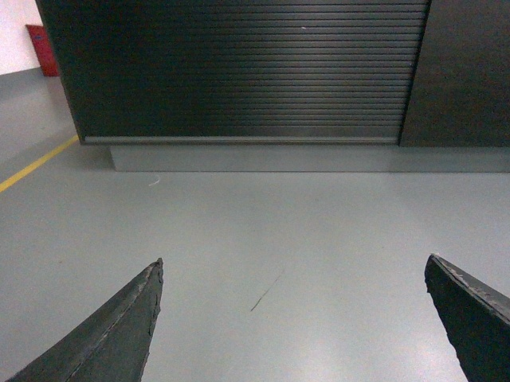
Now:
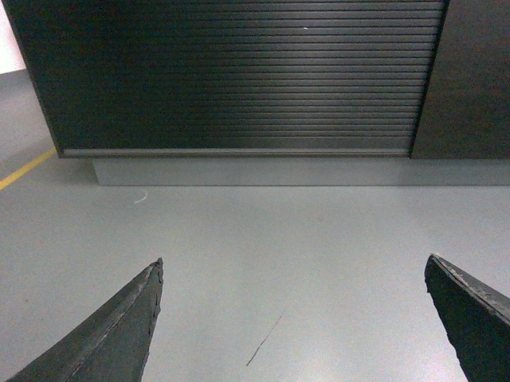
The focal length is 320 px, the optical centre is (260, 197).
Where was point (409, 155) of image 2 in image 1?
[398, 143]
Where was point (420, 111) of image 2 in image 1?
[407, 102]
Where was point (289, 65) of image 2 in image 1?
[288, 60]
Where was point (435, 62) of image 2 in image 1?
[420, 58]
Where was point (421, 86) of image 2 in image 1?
[408, 79]
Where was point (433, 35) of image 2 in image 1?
[417, 34]
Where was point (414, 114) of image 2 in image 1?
[402, 106]
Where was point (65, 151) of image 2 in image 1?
[86, 139]
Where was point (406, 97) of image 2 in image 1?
[394, 90]
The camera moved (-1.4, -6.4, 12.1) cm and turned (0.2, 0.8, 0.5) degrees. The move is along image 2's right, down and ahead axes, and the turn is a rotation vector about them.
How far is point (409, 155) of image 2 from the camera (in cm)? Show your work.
Match in image 1: (398, 143)
Lens distortion: small
Without the rotation = (398, 143) rotated by (-0.2, -0.8, -0.5) degrees = (392, 143)
Disparity in x = 392 - 409 = -17 px
Pixels from centre = 392 - 260 = 132 px
Depth = (focal length · move right - pixels from centre · move ahead) / disparity = (320 · (-1.4) - 132 · 12.1) / (-17) = (-448 - 1597.2) / (-17) = -2045.2 / (-17) = 120.3 cm
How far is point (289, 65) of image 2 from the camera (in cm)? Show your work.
Match in image 1: (288, 60)
Lens distortion: small
Without the rotation = (288, 60) rotated by (-0.2, -0.8, -0.5) degrees = (282, 61)
Disparity in x = 282 - 289 = -7 px, too small to triangulate
Depth ≈ 105.2 cm
